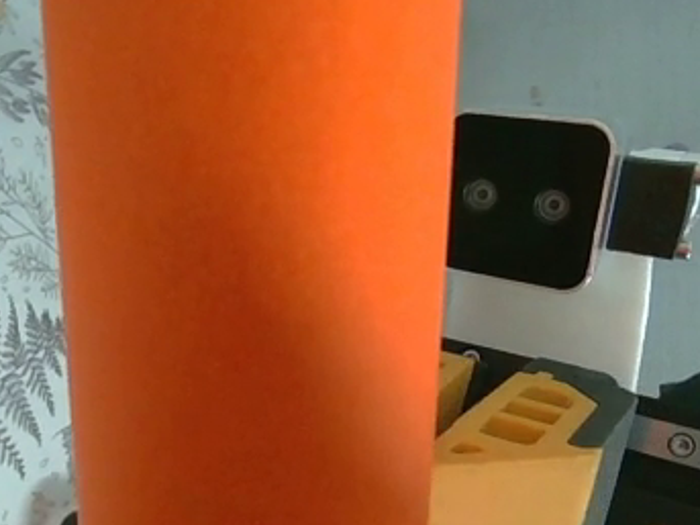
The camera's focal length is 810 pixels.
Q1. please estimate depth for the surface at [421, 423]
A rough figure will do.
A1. The surface at [421, 423] sits about 0.06 m away.

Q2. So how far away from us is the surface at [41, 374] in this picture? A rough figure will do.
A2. 0.39 m or so.

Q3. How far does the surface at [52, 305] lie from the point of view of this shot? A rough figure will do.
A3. Roughly 0.40 m.

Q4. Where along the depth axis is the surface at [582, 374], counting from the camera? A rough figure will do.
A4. 0.19 m from the camera.

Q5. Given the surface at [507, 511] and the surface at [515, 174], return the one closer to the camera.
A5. I'd say the surface at [507, 511].

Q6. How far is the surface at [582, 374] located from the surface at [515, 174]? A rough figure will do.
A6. roughly 0.05 m

